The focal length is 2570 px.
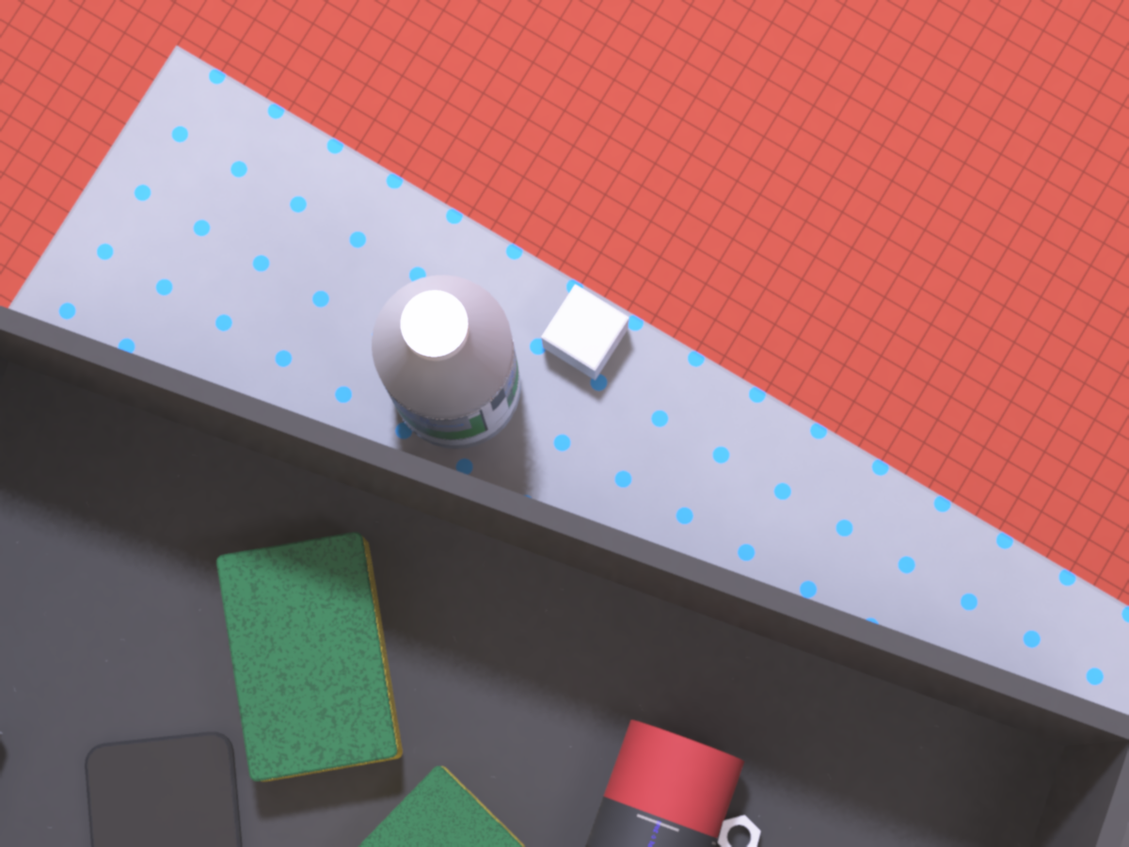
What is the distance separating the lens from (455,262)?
134.9cm

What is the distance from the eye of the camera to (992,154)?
7.546 feet

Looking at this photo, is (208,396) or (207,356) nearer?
(208,396)

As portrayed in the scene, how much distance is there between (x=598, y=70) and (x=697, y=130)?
105 mm

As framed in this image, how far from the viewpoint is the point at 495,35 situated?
7.620 ft

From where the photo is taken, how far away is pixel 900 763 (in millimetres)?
1305

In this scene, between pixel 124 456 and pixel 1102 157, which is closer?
pixel 124 456

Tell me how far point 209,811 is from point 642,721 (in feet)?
0.73

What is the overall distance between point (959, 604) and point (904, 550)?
39mm

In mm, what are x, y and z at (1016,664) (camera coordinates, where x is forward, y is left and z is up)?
(1315, -231, -123)

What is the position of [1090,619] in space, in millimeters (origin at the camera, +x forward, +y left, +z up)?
(1317, -270, -101)

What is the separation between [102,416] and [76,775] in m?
0.18

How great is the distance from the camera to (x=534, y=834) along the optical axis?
1303 millimetres

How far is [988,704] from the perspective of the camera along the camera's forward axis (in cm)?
122.6

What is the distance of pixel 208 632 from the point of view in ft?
4.33

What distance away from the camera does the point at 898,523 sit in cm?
132.6

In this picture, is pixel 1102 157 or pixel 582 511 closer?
pixel 582 511
